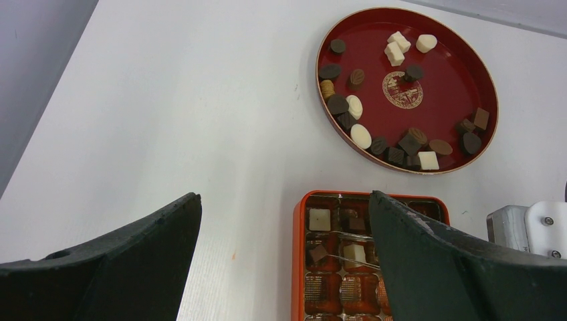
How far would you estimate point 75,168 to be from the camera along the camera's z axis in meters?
0.360

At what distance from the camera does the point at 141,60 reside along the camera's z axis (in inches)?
16.63

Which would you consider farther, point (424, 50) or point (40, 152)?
point (424, 50)

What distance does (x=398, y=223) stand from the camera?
11.0 centimetres

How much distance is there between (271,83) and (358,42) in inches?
6.89

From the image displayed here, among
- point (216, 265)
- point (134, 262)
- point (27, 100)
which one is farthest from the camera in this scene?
point (27, 100)

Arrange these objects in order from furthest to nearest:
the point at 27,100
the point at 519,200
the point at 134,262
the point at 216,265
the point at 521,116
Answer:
the point at 521,116
the point at 519,200
the point at 27,100
the point at 216,265
the point at 134,262

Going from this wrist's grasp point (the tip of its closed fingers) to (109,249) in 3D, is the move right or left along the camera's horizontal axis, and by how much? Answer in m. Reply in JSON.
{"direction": "left", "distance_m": 0.046}

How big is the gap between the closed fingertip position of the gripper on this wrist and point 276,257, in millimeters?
233

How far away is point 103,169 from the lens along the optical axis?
1.194ft

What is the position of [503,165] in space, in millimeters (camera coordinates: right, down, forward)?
(340, 7, 452)

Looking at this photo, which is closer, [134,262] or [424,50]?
[134,262]

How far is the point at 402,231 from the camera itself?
0.105 meters

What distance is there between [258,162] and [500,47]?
0.515 m

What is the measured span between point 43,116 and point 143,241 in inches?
16.15

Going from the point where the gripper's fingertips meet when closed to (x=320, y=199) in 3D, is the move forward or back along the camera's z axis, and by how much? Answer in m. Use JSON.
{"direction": "forward", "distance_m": 0.202}

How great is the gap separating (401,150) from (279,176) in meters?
0.179

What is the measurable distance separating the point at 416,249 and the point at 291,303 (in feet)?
0.942

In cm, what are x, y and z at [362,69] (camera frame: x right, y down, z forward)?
(12.2, -14.9, 47.2)

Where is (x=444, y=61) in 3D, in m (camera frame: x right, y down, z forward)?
(0.275, -0.176, 0.504)

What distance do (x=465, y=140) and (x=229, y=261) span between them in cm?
38.0

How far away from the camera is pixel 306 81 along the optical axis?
1.482 ft

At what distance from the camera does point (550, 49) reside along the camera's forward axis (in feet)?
1.836

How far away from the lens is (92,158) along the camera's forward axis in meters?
0.367

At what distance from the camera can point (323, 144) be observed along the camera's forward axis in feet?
1.375

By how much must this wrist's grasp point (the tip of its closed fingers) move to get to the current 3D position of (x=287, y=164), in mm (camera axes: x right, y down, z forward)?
(1, -14, 253)

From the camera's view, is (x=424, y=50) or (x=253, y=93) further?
(x=424, y=50)
